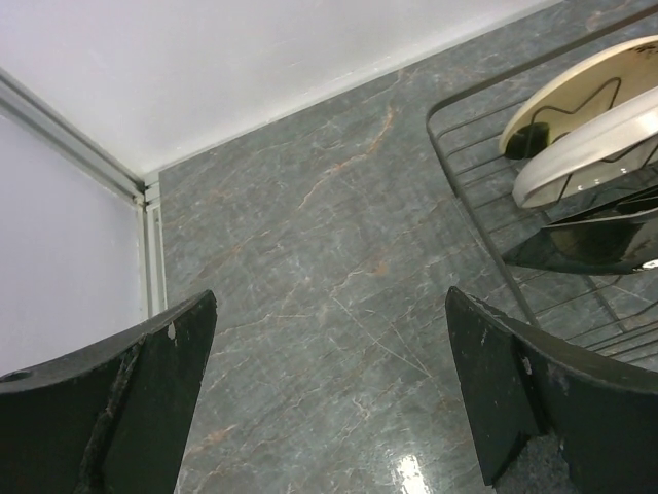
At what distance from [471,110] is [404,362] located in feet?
1.011

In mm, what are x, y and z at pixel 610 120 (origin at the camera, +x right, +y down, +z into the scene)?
(173, -80, 250)

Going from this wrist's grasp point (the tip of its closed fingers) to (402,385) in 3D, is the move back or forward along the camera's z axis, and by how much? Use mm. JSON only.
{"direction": "forward", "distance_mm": 233}

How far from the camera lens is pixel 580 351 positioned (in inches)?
3.48

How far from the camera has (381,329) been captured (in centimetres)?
40.9

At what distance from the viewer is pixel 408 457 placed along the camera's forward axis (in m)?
0.356

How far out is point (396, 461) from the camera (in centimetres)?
35.8

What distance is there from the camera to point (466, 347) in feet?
0.414

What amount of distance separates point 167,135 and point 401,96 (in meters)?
0.330

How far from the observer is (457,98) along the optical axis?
36.2cm

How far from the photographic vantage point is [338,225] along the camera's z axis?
47.1 centimetres

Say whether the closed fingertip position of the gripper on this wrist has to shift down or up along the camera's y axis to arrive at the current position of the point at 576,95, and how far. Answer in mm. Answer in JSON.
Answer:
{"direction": "up", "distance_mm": 153}

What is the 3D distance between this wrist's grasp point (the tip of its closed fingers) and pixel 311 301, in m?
0.297

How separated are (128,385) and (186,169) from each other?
0.540 m

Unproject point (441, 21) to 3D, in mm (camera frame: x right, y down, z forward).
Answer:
(141, -302, 530)

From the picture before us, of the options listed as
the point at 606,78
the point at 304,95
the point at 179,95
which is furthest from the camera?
the point at 304,95

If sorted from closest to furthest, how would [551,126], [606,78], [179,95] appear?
[606,78] < [551,126] < [179,95]

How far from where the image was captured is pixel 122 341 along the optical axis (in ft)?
0.312

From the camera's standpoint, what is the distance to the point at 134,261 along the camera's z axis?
1.866 feet

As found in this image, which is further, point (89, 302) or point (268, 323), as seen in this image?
point (89, 302)

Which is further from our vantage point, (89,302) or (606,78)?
(89,302)

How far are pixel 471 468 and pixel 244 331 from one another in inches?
10.31

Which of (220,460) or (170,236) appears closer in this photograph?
(220,460)

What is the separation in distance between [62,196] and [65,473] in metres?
0.514

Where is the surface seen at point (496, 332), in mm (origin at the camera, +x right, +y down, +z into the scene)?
(42, 22, 104)

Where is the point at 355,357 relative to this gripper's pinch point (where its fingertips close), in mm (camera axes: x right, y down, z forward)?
(22, 91, 256)
